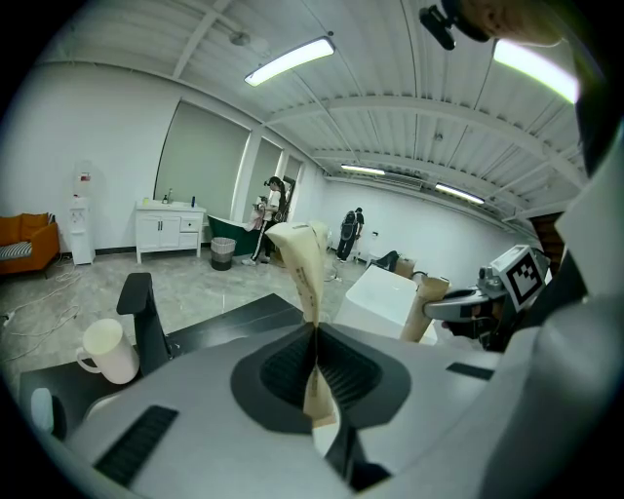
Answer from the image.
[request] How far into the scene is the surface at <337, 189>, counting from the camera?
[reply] 481.5 centimetres
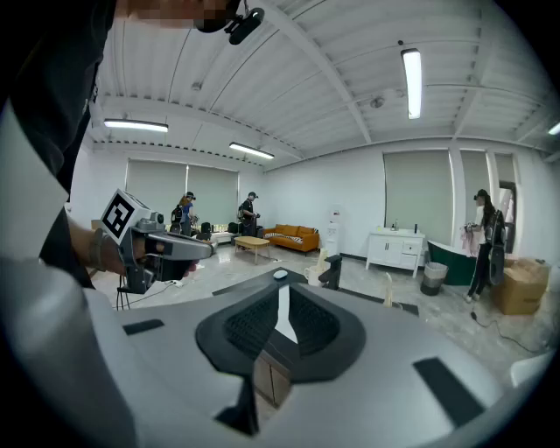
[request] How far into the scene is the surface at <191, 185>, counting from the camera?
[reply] 355.7 centimetres
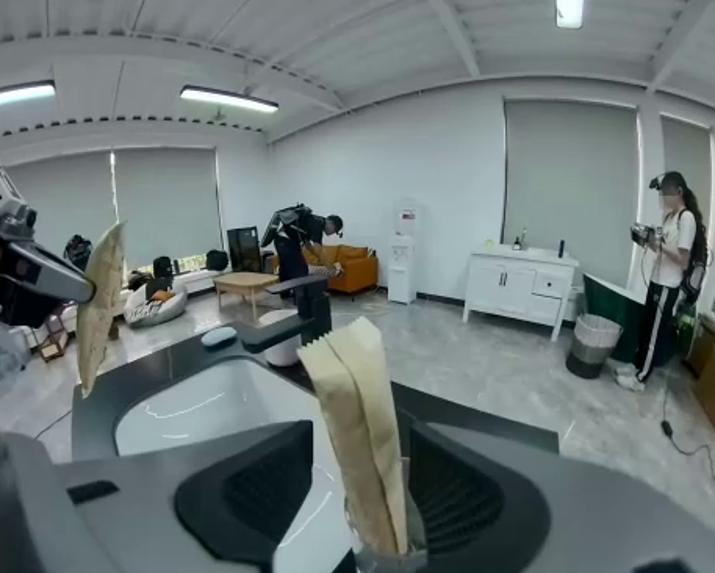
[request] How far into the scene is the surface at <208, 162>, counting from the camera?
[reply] 364.0 centimetres
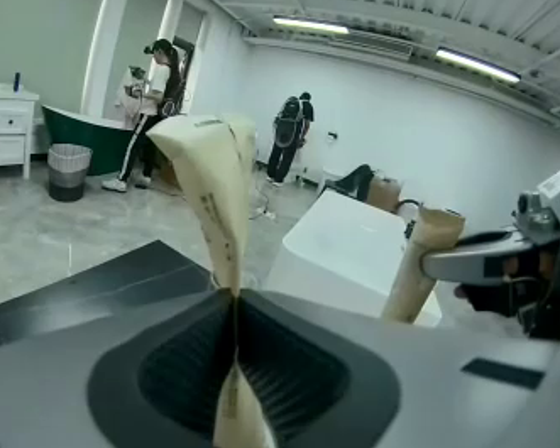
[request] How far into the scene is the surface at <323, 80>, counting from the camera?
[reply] 413.5 centimetres
